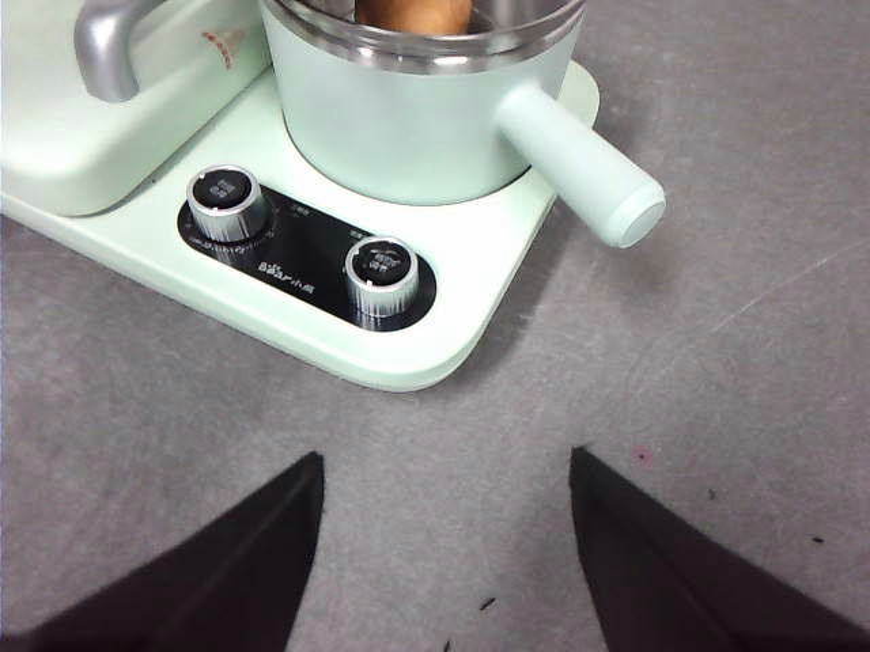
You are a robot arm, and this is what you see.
gap fingertips the steamer at pixel (408, 122) - 19.2 cm
